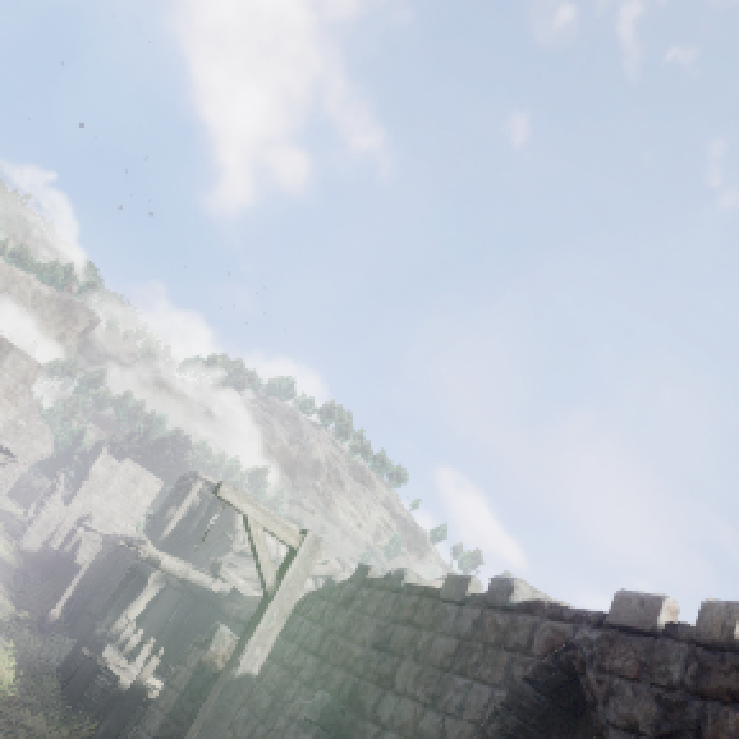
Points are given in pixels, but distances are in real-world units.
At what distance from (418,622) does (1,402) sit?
41.1m

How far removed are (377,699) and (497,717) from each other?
7.71 feet

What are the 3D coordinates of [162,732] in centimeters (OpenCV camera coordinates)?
(-394, 655, 1546)

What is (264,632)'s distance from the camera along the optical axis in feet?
32.5

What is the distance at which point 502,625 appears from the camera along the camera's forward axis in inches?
390

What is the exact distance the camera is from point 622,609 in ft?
27.9

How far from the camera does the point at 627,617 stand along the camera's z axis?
27.5ft

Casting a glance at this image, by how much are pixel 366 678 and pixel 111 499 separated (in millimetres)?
64349

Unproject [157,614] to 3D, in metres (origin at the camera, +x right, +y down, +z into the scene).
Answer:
(-8.47, 9.31, 32.08)

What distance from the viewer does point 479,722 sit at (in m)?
9.37

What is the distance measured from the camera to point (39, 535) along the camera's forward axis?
224ft

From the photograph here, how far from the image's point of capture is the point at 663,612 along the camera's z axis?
816cm

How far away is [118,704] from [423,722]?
1032 centimetres

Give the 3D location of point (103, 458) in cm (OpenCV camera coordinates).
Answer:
(-2586, 825, 7672)

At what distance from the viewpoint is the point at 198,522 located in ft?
158

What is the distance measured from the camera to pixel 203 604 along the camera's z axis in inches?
1074
